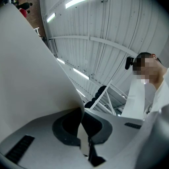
In this image, the depth of the spot at (78, 75) is roughly 12.3 ft.
Measured point to point, the spot at (91, 72) and the spot at (118, 52) are 5.4 ft apart.
Relative to the camera, the spot at (91, 72) sits at a depth of 9.1 ft.
